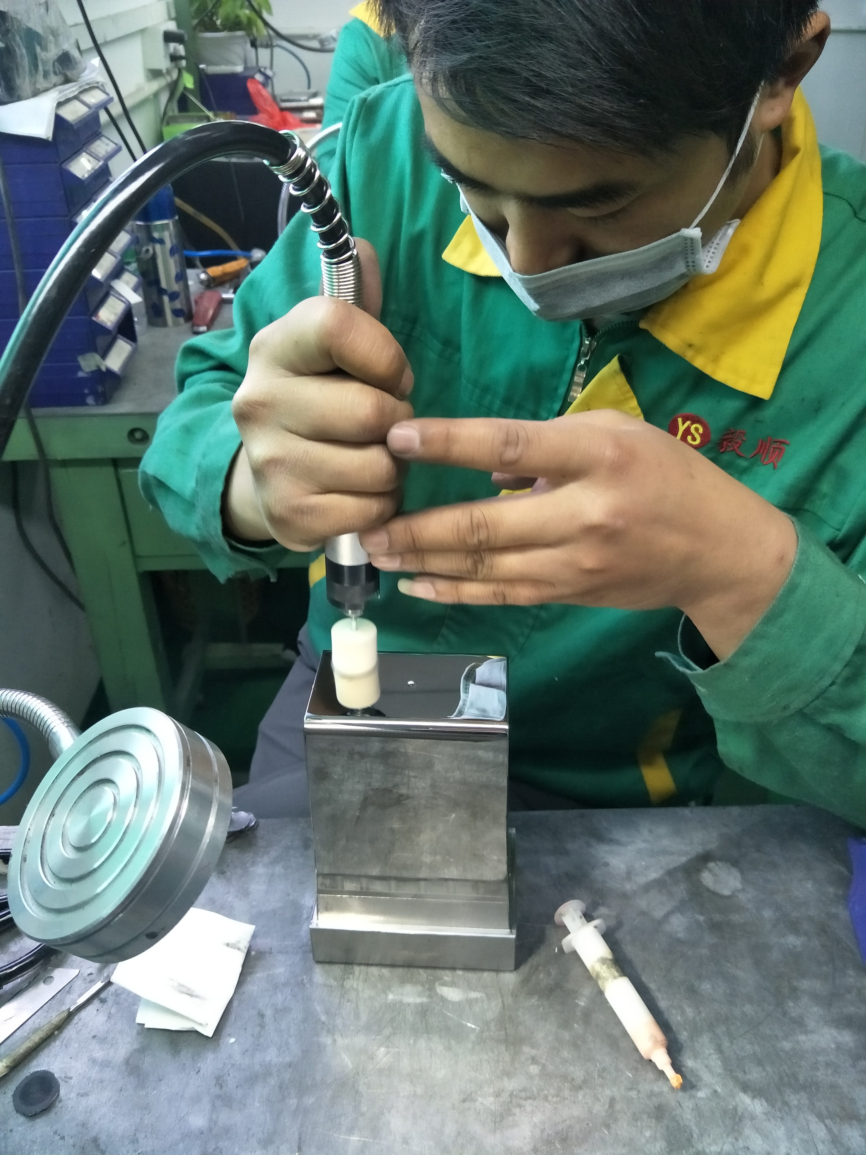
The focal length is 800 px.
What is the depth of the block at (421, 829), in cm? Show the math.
Opposite edges: (404, 653), (414, 965)
True size ≈ 16.1 cm
Size in the image = sqrt((414 - 404)^2 + (965 - 653)^2) = 312 px
Depth = focal length * true size / size in the image = 800 * 16.1 / 312 = 41.3 cm
